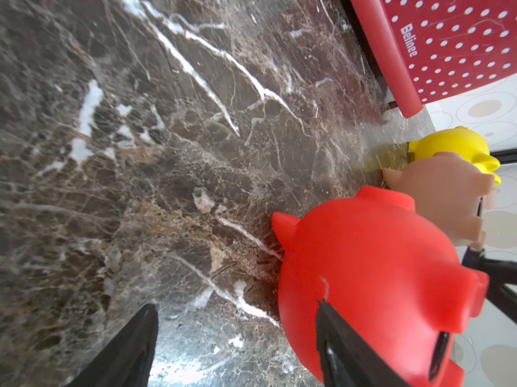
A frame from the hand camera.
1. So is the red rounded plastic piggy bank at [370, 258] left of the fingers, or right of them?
Right.
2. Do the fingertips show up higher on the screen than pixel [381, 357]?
Yes.
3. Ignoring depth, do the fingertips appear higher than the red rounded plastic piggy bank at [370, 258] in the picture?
No.
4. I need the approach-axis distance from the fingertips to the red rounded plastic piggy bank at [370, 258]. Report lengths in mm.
About 20 millimetres.
